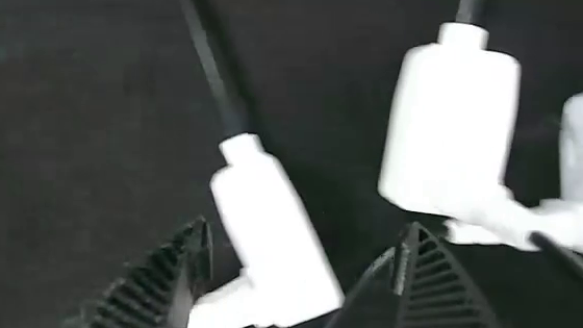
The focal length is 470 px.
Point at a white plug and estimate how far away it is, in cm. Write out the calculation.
Pixel: (287, 286)
Edges: (242, 135), (266, 326)
Apparent span = sqrt((266 - 242)^2 + (326 - 135)^2) = 193 px
Actual span ≈ 6.0 cm
Distance = focal length * actual span / apparent span = 470 * 6.0 / 193 = 14.6 cm
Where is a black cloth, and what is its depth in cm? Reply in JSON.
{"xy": [72, 133], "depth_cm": 15.3}
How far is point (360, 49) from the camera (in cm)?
14.8
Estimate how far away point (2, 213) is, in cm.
15.8
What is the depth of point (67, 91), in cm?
15.2
